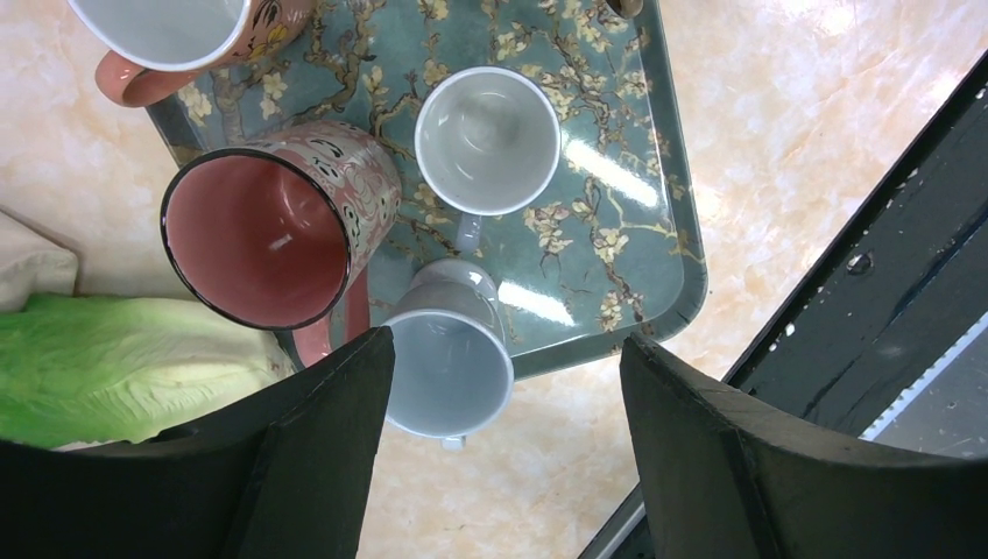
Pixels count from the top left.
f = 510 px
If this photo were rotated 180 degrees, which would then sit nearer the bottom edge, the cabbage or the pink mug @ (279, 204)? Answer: The pink mug.
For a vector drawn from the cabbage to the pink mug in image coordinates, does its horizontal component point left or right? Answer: Right.
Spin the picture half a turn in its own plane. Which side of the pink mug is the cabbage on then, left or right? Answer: Right.
